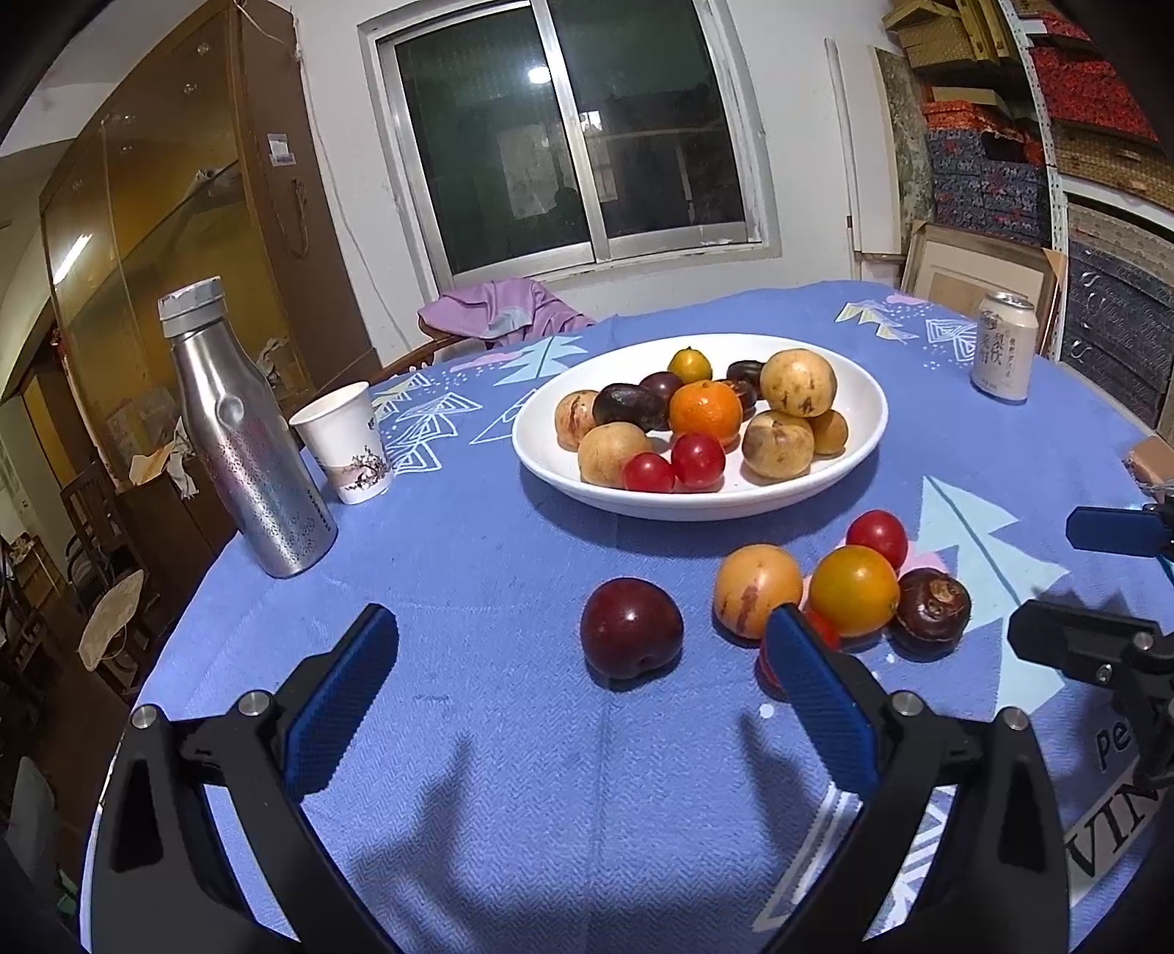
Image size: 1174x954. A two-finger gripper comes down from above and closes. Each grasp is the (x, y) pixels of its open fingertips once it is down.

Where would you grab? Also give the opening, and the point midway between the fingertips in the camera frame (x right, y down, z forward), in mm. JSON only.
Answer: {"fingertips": [[577, 599], [674, 714]], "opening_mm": 75, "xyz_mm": [16, 69, 175]}

